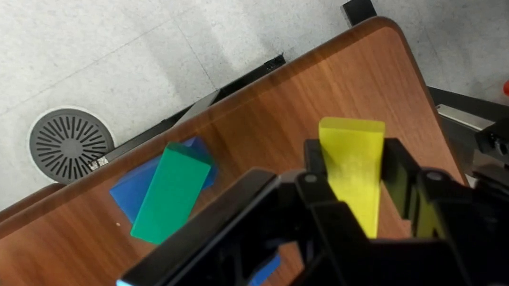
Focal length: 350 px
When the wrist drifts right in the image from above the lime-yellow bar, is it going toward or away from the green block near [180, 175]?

away from

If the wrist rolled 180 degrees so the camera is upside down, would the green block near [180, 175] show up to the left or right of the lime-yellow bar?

right

